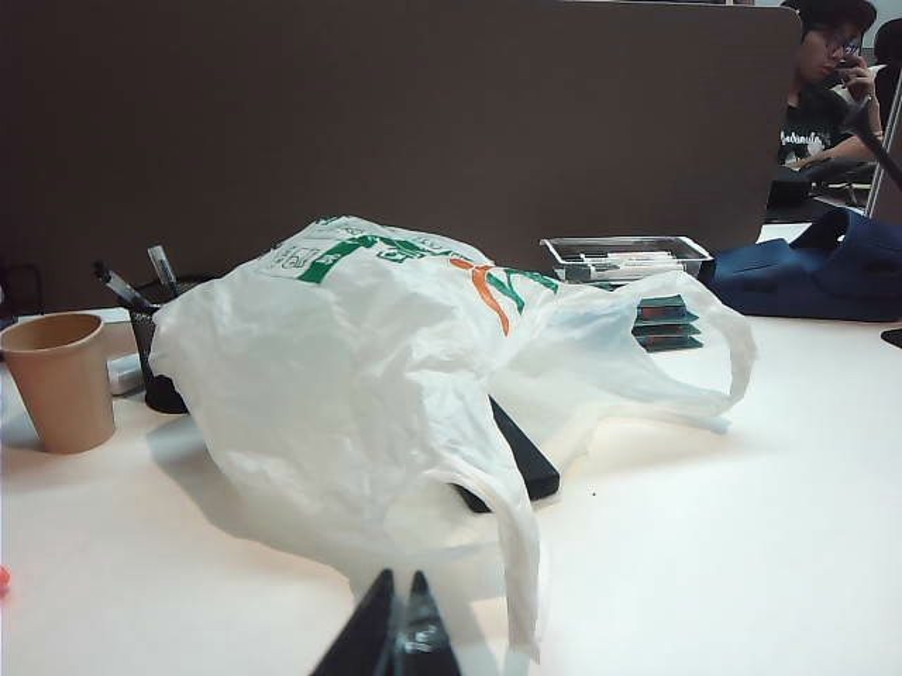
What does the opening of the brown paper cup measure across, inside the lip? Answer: ~6.7cm
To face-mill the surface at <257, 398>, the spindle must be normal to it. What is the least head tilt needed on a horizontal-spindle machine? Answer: ~25 deg
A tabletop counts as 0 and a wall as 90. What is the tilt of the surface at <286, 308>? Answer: ~48 deg
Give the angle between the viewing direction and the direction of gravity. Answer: ~66 deg
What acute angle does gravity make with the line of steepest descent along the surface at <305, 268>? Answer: ~63 deg
